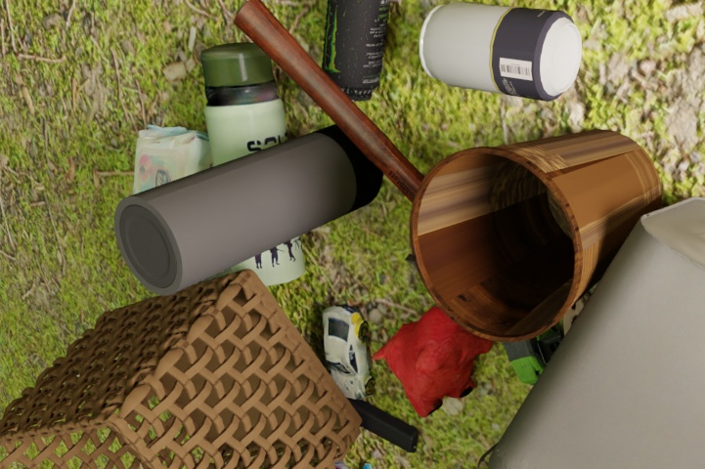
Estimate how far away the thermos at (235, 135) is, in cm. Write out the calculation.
Edge pixels: (237, 43), (269, 286)
Actual size across the line of sight ≈ 24.4 cm
Size in pixels = sqrt((269 - 237)^2 + (286 - 43)^2) = 245 px
Focal length ≈ 900 px
Depth = focal length * actual size / size in pixels = 900 * 24.4 / 245 = 89.6 cm
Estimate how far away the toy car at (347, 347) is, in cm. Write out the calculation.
Edge pixels: (344, 305), (350, 398)
Actual size across the line of sight ≈ 9.8 cm
Size in pixels = sqrt((350 - 344)^2 + (398 - 305)^2) = 93 px
Depth = focal length * actual size / size in pixels = 900 * 9.8 / 93 = 94.8 cm
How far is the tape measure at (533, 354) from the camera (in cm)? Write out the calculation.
Edge pixels: (506, 354), (564, 334)
Actual size across the line of sight ≈ 5.3 cm
Size in pixels = sqrt((564 - 506)^2 + (354 - 334)^2) = 61 px
Depth = focal length * actual size / size in pixels = 900 * 5.3 / 61 = 78.2 cm
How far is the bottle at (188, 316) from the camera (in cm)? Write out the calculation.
Edge pixels: (233, 273), (158, 361)
Actual size across the line of sight ≈ 13.6 cm
Size in pixels = sqrt((233 - 158)^2 + (361 - 273)^2) = 116 px
Depth = focal length * actual size / size in pixels = 900 * 13.6 / 116 = 105.5 cm
